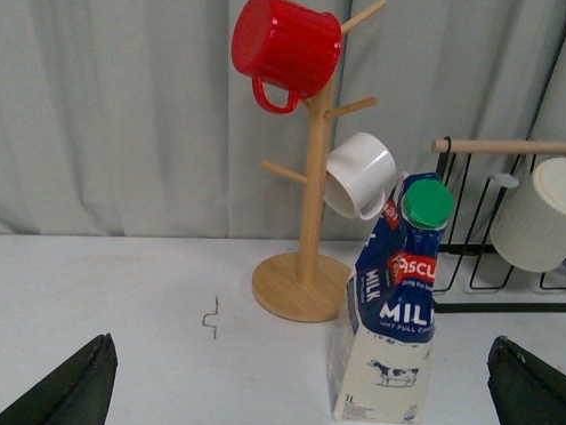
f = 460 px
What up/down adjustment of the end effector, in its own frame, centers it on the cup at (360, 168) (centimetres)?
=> The gripper should go 9.7 centimetres down.
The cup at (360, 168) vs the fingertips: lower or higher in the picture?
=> The cup at (360, 168) is higher in the picture.
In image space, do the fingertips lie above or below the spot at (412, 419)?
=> In the image, the fingertips are above the spot at (412, 419).
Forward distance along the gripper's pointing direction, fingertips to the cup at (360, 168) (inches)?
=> Estimated 14.3 inches.
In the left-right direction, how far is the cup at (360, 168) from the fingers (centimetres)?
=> Around 10.2 centimetres to the right.
